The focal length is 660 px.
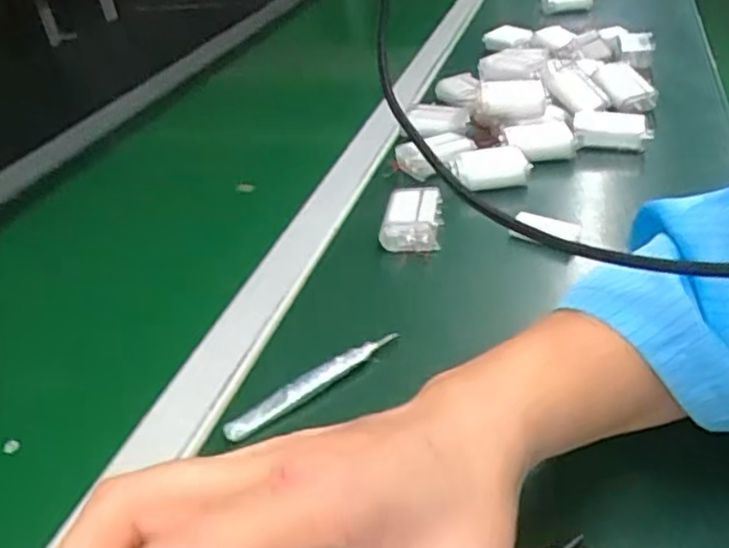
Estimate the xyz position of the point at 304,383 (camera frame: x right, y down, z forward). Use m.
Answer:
(-0.033, 0.060, 0.364)

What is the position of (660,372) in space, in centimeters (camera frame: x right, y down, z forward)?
(11.5, 3.8, 25.6)

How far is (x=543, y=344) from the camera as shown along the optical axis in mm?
260

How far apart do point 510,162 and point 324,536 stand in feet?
1.442

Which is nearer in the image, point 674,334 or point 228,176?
point 674,334

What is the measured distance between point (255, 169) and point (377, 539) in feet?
3.730

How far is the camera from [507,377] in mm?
237

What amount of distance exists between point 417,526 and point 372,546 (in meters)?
0.013

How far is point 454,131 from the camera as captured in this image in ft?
1.998

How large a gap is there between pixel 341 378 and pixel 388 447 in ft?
0.618

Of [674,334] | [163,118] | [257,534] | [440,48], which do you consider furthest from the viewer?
[163,118]

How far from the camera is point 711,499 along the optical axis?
28.1 cm

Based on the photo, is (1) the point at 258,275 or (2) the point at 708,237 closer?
(2) the point at 708,237

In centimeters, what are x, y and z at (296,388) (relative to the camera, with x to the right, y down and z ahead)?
(-3.7, 6.3, 36.1)

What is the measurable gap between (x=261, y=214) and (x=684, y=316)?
1.216 metres

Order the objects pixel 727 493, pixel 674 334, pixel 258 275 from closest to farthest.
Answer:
pixel 674 334 → pixel 727 493 → pixel 258 275

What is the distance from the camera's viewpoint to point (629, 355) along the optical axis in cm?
25.1

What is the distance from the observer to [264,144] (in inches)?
45.78

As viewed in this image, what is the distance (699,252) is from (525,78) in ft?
1.360

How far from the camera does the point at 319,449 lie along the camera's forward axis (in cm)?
17.5

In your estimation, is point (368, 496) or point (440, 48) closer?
point (368, 496)

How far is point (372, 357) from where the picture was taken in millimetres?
380

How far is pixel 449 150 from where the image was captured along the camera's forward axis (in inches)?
21.96
